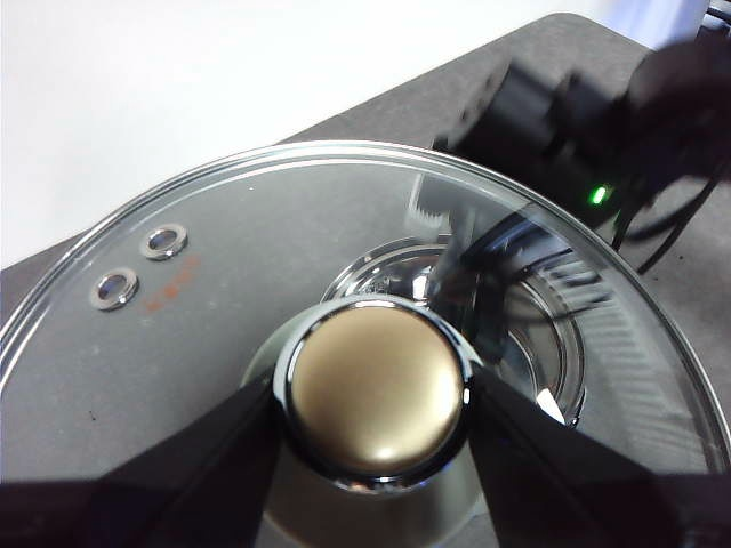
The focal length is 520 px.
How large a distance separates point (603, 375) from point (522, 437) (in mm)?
123

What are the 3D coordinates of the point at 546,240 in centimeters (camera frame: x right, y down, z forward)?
(7.1, -1.4, 21.4)

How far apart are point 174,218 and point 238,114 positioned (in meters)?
0.601

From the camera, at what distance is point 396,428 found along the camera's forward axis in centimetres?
9.9

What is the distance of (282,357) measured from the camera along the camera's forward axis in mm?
111

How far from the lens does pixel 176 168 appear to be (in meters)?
0.757

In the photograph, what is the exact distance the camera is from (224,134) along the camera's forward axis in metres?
0.770

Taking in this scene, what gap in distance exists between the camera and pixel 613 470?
0.078 m

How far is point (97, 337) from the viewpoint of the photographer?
19.3 centimetres

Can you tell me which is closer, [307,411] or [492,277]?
[307,411]

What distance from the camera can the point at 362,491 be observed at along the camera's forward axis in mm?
97

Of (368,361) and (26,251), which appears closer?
(368,361)

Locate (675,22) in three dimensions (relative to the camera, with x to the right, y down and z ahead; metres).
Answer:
(0.831, -0.697, 1.431)

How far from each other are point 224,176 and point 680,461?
0.201m

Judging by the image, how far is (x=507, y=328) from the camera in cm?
21.0

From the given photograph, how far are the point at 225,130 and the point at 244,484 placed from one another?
0.745 metres

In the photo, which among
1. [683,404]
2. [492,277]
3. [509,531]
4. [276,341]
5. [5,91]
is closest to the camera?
[509,531]
